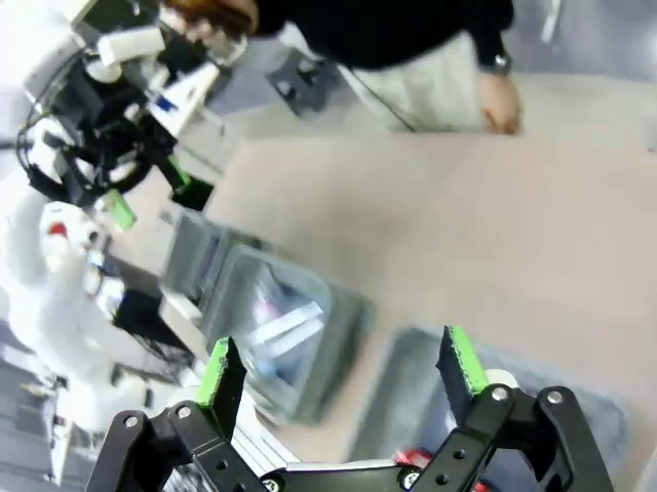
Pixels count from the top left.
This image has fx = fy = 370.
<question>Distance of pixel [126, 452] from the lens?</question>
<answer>78 mm.</answer>
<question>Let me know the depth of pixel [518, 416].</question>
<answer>88 mm.</answer>
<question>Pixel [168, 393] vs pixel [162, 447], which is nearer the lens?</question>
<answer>Pixel [162, 447].</answer>
